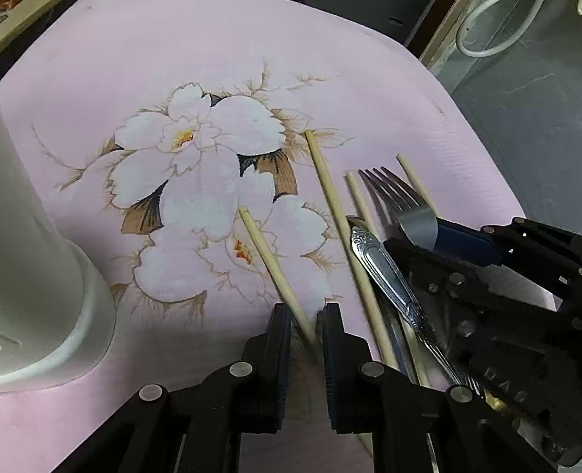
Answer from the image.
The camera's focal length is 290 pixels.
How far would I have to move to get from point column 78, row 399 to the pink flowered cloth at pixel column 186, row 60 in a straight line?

I get 8.7 in.

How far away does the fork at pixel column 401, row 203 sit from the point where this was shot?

6.2 in.

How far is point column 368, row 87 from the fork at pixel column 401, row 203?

Close to 5.3 in.

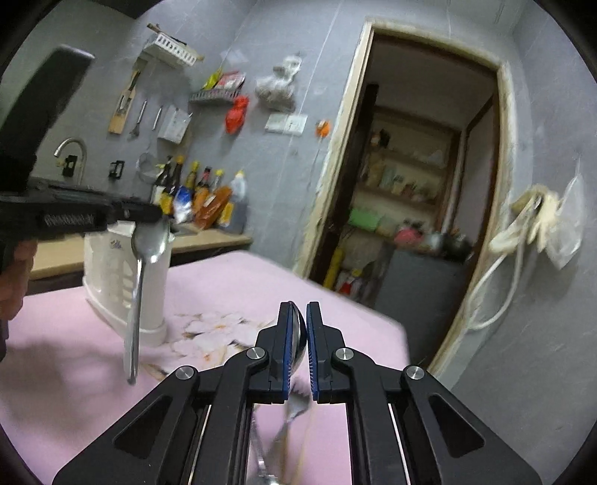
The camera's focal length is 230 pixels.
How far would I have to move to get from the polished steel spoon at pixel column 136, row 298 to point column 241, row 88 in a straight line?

I get 44.7 in.

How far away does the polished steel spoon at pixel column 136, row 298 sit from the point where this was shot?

5.8 in.

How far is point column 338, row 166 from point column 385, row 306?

Close to 30.2 in.

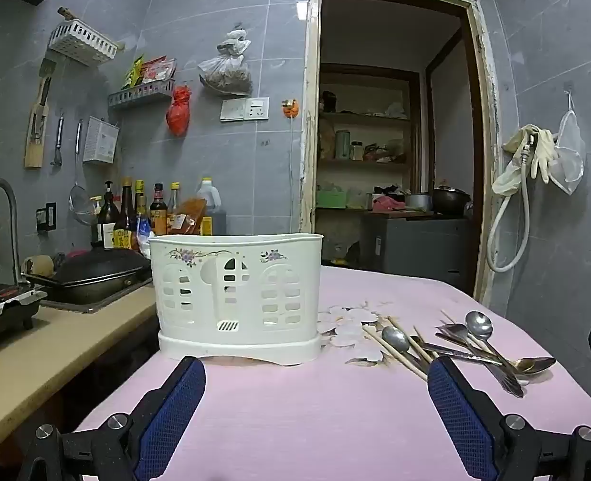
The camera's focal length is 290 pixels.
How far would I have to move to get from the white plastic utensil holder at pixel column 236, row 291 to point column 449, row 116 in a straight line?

I get 74.9 in.

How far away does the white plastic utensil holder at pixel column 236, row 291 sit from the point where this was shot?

10.8 in.

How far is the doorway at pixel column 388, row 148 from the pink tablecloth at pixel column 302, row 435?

Close to 92.8 in.

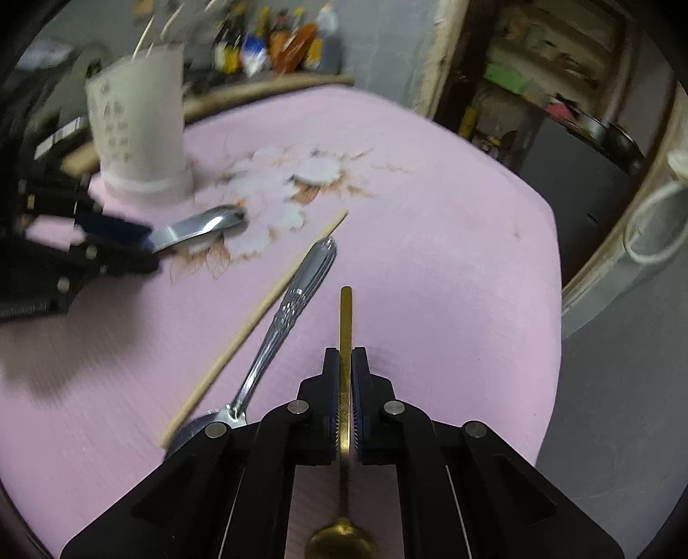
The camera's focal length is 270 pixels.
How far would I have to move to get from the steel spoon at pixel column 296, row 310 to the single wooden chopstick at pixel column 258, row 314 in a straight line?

I get 0.8 in.

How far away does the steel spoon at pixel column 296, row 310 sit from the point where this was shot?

5.5 in.

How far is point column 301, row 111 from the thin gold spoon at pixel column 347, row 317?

Close to 13.1 in.

